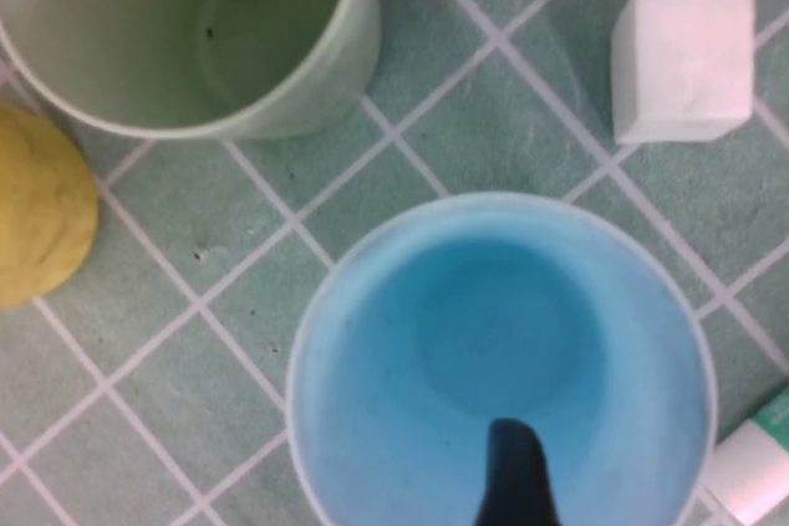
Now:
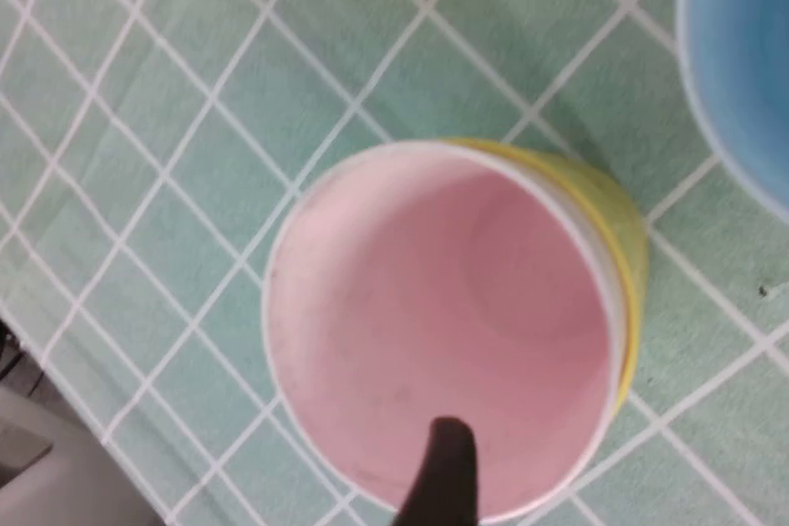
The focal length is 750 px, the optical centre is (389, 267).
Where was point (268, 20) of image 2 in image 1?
out of view
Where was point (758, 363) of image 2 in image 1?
[193, 323]
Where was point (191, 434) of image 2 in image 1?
out of view
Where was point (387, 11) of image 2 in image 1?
out of view
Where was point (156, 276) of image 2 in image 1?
out of view
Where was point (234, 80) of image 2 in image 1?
out of view
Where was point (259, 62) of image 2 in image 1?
out of view
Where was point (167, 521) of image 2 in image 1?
out of view
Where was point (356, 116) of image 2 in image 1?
out of view
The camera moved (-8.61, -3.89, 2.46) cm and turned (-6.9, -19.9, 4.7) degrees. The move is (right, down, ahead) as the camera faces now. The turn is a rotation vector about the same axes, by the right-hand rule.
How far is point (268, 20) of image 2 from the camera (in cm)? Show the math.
Same point in image 1: out of view, so can't triangulate
Estimated depth ~ 27.5 cm
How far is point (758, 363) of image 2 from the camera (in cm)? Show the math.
Same point in image 1: (193, 323)
Lens distortion: small
Corrected for the turn = (193, 323) rotated by (6.9, 19.9, -4.7) degrees = (460, 236)
Shift in x = 460 - 758 = -298 px
Pixels from centre = 460 - 389 = 71 px
Depth = (focal length * move right - pixels from centre * move ahead) / shift = (750 * (-8.61) - 71 * 2.46) / (-298) = (-6457.5 - 174.66) / (-298) = -6632.16 / (-298) = 22.3 cm
